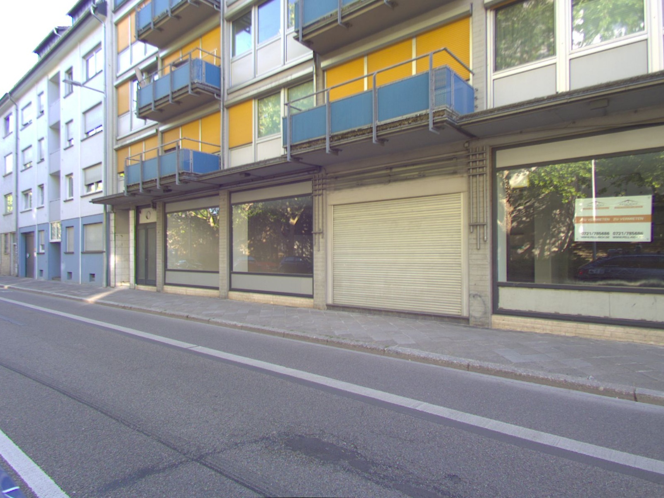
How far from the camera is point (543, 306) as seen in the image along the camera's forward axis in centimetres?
754

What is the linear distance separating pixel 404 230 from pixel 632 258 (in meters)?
14.3

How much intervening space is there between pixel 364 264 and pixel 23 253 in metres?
28.3

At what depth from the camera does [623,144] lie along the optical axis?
6.84 meters

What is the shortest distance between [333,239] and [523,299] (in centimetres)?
447

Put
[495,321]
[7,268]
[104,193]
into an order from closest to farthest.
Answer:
[495,321], [104,193], [7,268]

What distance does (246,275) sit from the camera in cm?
1248

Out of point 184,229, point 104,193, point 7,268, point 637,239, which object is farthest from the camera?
point 7,268

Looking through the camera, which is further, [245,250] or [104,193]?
[104,193]

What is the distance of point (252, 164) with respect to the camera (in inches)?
424

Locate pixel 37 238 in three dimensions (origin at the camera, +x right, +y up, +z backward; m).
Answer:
(-18.55, 0.64, -24.93)

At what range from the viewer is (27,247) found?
2708cm

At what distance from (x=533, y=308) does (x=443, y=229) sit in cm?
219

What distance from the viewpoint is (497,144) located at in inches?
314

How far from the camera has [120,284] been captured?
1804 cm

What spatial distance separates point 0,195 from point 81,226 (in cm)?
1665

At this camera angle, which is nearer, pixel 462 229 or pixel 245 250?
pixel 462 229

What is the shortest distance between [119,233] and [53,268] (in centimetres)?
939

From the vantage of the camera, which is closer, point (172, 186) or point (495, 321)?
point (495, 321)

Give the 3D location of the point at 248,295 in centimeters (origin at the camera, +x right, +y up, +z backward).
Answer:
(-250, -137, -1230)

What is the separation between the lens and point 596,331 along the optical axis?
23.1ft

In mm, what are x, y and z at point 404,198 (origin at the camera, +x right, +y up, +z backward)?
(1593, 1086, -9242)

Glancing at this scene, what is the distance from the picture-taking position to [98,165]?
62.6 feet
